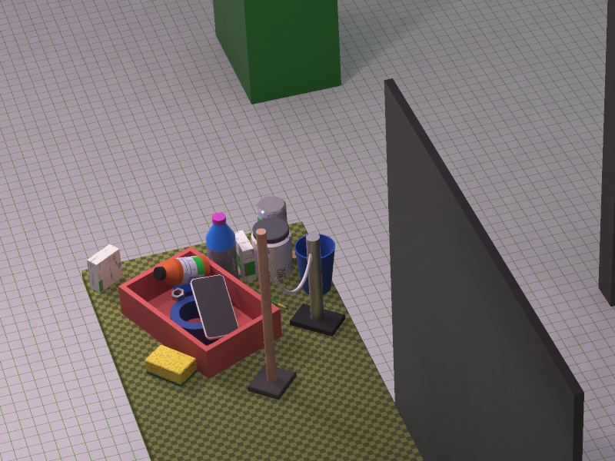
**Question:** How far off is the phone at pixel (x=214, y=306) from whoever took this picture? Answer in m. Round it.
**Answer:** 5.2 meters

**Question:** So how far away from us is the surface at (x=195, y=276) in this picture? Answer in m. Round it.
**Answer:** 5.3 meters

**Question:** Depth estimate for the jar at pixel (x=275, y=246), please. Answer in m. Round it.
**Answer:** 5.3 meters

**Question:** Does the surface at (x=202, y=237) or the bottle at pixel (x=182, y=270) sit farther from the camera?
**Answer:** The surface at (x=202, y=237)

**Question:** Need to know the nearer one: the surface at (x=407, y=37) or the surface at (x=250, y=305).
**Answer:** The surface at (x=250, y=305)

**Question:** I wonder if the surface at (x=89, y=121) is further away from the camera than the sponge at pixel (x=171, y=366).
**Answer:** Yes

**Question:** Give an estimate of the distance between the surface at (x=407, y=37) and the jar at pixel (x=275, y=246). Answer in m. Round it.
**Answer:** 2.2 meters

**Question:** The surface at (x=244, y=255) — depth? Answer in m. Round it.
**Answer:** 5.3 meters

